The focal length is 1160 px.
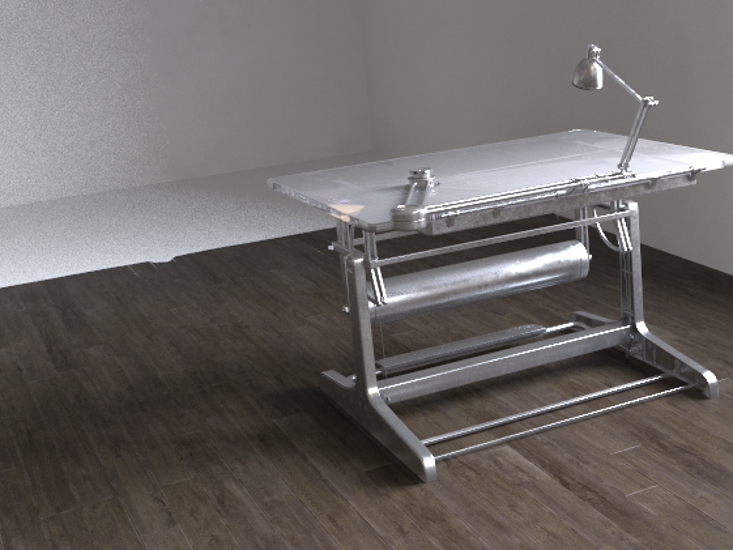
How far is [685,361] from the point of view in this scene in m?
3.80

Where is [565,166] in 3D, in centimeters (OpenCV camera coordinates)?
(63, -35, 363)

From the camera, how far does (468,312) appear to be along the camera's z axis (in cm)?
478

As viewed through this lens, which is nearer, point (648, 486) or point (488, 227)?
point (648, 486)

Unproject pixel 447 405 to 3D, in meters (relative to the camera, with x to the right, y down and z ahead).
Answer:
(0.27, 0.44, 3.88)

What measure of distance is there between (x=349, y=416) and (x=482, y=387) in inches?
18.8

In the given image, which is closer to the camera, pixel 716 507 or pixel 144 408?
pixel 716 507

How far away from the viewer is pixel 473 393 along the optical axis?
395 centimetres

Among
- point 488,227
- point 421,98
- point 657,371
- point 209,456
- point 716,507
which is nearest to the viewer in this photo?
point 716,507

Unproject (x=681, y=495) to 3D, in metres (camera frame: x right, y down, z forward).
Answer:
(0.86, 0.60, 3.11)

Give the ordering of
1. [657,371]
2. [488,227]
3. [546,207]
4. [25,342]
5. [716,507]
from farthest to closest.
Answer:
[488,227] > [25,342] > [657,371] > [546,207] > [716,507]

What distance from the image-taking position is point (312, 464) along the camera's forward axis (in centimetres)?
355

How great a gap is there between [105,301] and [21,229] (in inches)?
72.7

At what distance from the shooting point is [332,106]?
8.39 metres

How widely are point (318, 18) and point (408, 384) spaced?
498 centimetres

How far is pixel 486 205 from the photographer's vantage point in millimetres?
3200

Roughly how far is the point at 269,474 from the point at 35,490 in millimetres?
696

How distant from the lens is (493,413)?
377cm

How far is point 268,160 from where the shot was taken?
830 centimetres

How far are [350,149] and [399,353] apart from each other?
170 inches

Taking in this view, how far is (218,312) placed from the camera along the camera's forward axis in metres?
5.10

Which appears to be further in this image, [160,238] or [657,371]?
[160,238]

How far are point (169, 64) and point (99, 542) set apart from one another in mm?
5166
